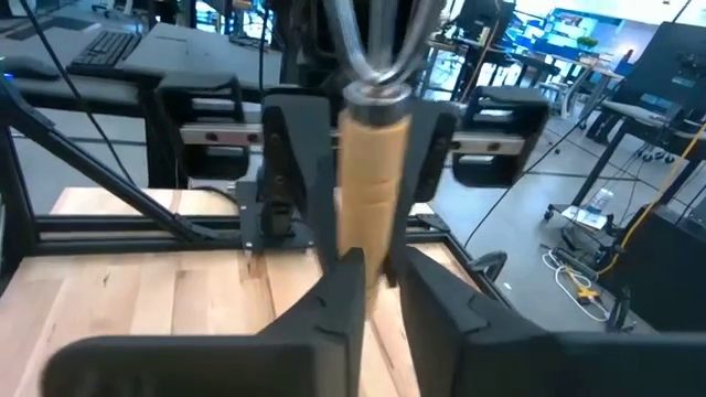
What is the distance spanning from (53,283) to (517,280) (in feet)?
7.431

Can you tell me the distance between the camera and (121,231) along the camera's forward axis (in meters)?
0.575

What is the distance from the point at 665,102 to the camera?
2244mm

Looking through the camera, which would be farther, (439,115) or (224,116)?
(224,116)

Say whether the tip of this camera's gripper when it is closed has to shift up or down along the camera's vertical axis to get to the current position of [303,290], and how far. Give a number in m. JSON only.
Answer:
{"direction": "down", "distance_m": 0.125}

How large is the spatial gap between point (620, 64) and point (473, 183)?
18.772ft

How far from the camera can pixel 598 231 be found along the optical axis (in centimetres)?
264.9

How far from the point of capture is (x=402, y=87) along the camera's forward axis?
84 mm

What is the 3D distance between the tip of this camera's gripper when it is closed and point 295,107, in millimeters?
83

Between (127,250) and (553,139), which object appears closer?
(127,250)

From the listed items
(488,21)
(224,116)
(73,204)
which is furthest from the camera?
(488,21)

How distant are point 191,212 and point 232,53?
68.8 cm

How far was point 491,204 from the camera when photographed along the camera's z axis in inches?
117.48

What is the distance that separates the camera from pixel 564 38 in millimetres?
4998

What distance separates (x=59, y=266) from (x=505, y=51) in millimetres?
5361

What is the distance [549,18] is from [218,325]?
6114 millimetres

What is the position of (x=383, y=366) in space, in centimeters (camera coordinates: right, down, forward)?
(4.6, 22.9, 49.1)

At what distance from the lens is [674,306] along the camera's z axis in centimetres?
195.2

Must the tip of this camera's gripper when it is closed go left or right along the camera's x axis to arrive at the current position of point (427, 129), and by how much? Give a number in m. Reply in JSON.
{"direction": "right", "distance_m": 0.023}

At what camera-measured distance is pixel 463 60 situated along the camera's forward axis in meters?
4.703

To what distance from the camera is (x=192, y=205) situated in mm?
681

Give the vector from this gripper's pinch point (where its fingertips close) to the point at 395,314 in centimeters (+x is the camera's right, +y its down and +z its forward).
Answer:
(6.3, 16.5, 46.6)

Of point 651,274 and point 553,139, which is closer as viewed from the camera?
point 651,274

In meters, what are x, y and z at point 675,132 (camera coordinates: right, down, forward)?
(1.884, -0.392, 2.050)

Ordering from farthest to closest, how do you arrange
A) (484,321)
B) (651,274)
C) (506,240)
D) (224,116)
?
(506,240), (651,274), (224,116), (484,321)

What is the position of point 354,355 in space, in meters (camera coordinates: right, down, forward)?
(0.001, 0.028, 0.065)

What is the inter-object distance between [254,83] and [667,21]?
271.9cm
